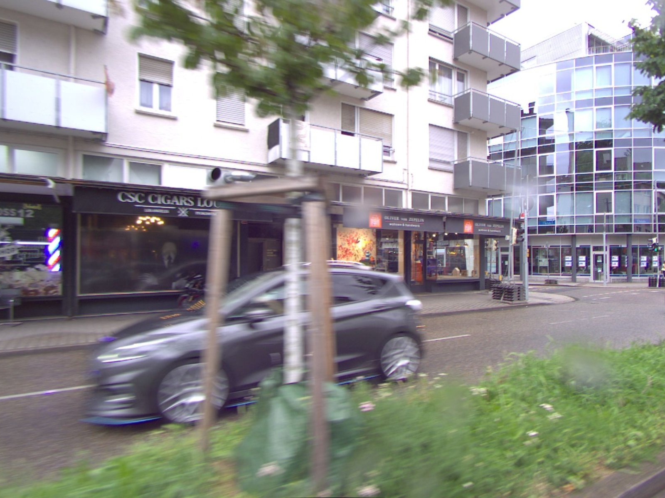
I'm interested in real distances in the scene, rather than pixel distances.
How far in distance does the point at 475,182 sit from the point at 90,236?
1440 cm

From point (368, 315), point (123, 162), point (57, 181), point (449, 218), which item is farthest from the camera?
point (449, 218)

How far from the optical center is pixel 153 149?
38.6 ft

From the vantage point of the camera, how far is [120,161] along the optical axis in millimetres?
11406

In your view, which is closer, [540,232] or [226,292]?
[226,292]

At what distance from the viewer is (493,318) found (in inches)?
425

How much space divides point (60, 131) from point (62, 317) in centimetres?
456

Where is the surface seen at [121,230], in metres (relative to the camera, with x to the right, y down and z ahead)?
(-5.85, -0.50, 11.45)

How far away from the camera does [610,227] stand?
1173 inches

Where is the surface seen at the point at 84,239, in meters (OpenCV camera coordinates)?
(-6.57, -0.25, 10.95)

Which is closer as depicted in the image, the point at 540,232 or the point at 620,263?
the point at 540,232

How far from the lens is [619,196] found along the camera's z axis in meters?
29.8

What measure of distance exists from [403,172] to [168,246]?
31.1 ft

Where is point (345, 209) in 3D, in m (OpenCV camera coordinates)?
(0.41, -1.18, 12.66)

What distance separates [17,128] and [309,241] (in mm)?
11495

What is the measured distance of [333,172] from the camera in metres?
15.1

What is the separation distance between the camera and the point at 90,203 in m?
9.12

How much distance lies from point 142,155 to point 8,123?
2.98 meters

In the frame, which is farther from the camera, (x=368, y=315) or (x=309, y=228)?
(x=368, y=315)

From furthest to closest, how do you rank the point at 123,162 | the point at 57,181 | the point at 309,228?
the point at 123,162, the point at 57,181, the point at 309,228

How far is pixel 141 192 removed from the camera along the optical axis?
9.60 meters

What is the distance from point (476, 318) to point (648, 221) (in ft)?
88.9

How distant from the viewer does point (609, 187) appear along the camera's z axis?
29.8m
